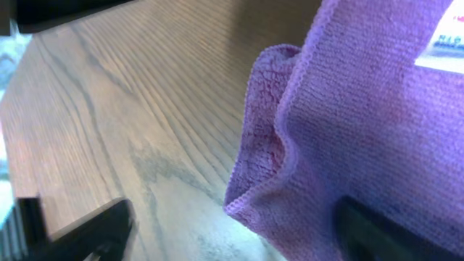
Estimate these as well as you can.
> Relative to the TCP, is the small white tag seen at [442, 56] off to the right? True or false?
true
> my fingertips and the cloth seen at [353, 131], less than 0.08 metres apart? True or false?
true
